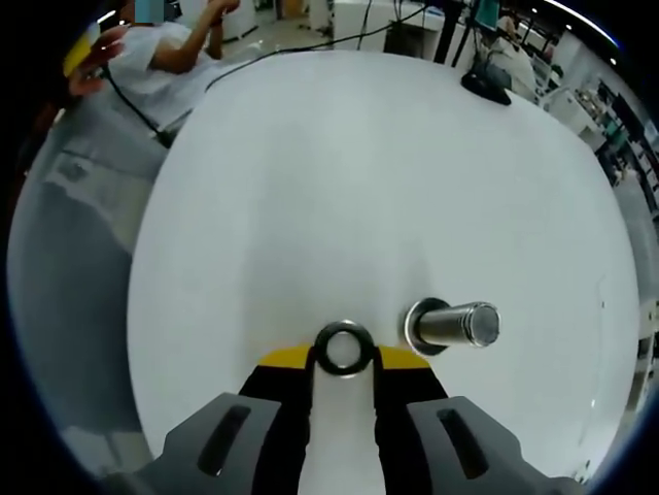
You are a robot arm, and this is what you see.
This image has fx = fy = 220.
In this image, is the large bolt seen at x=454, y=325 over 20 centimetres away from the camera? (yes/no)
No.
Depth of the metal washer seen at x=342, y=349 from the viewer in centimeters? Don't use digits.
Twelve centimetres.
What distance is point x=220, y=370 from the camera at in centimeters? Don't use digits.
Eleven centimetres.
